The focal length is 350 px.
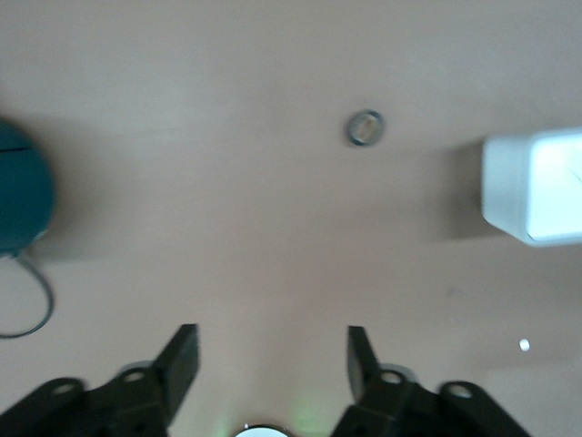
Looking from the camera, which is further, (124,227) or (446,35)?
(124,227)

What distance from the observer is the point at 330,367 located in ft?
2.199

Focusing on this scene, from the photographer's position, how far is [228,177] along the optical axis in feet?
1.883

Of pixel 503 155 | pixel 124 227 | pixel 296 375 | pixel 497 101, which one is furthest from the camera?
pixel 296 375

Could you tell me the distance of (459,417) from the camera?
9.3 centimetres

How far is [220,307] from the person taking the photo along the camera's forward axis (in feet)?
2.086

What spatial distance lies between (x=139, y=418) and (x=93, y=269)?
2.028 ft

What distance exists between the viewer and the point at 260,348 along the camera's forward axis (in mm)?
659

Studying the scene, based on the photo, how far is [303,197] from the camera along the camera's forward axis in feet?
1.910

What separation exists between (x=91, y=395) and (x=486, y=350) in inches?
28.50

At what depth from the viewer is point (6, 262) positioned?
614 millimetres

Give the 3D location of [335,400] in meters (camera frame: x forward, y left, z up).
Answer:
(0.691, -0.081, -0.350)

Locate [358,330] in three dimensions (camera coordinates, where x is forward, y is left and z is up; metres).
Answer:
(0.155, -0.028, -0.048)

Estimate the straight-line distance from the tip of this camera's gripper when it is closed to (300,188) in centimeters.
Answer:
43.1

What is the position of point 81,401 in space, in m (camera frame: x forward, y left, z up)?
(0.104, 0.063, -0.053)

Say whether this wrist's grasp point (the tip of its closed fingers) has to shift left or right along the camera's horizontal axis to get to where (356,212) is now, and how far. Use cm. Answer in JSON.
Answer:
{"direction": "right", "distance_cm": 11.4}

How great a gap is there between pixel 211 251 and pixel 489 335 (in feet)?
1.753

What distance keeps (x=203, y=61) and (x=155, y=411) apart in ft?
1.756

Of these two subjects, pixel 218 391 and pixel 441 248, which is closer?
pixel 441 248

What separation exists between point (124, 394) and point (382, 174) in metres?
0.524

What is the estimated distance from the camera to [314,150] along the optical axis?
56.3 centimetres

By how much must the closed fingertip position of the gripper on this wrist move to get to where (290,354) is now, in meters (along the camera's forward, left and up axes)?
(0.498, -0.004, -0.186)

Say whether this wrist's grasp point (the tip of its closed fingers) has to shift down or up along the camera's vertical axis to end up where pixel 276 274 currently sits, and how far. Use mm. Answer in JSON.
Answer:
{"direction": "down", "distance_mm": 29}

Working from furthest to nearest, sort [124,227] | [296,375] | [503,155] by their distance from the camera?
[296,375]
[124,227]
[503,155]

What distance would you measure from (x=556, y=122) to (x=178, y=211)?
624 mm

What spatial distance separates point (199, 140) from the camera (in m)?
0.558
